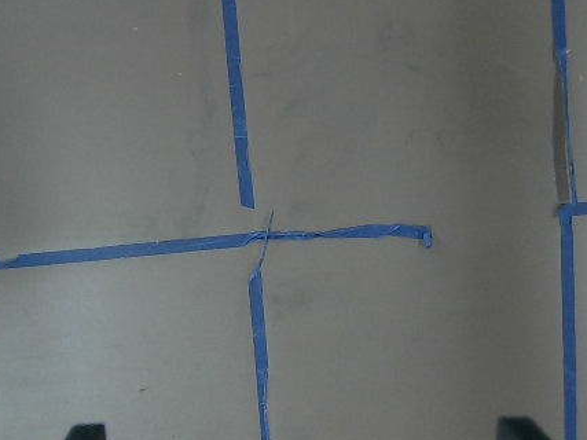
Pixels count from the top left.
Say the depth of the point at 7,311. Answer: About 0.468 m.
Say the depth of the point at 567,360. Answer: About 0.512 m.
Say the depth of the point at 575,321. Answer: About 0.508 m.
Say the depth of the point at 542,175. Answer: About 0.488 m.
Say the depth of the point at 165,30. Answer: About 0.448 m.
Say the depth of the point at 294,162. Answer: About 0.470 m.
